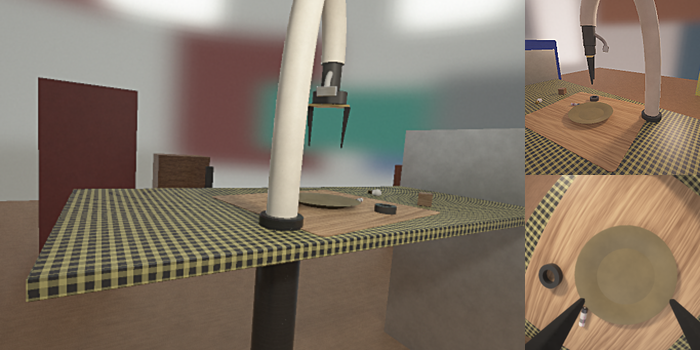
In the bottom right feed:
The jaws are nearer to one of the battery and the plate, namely the plate.
